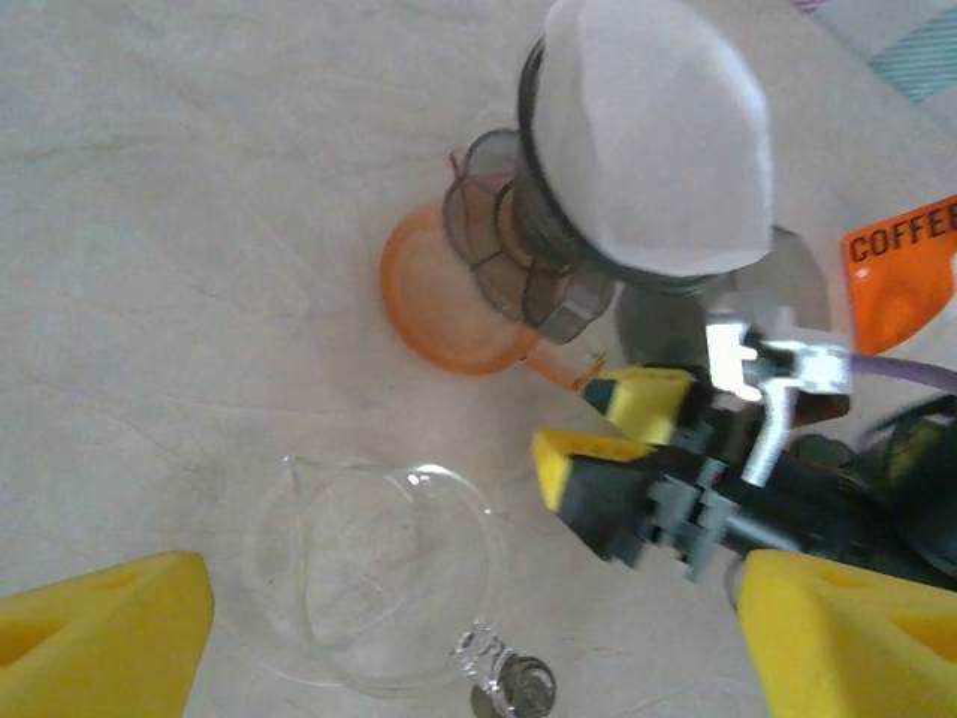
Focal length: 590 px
Query: depth of the grey ribbed insert located at [516, 255]
Give it in mm. No need to be exact.
Result: 254
Query: I need to center on the grey ribbed insert located at [516, 255]. Shift left or right?
Result: right
